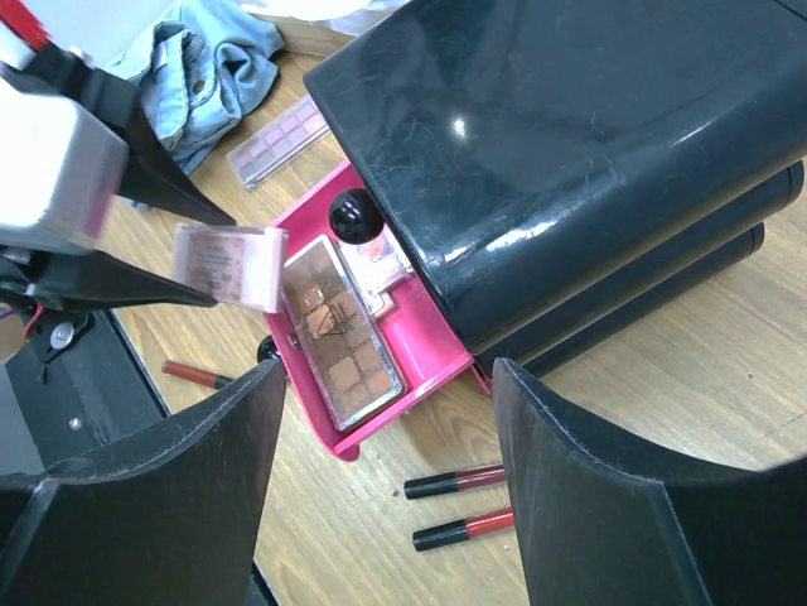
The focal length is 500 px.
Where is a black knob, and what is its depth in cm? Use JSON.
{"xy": [357, 221], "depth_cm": 25.8}
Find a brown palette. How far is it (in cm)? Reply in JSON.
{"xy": [357, 375], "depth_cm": 30.6}
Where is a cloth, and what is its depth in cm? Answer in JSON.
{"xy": [199, 66], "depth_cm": 53.2}
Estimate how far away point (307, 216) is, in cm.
36.4
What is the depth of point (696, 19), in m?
0.207
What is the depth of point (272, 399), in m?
0.136
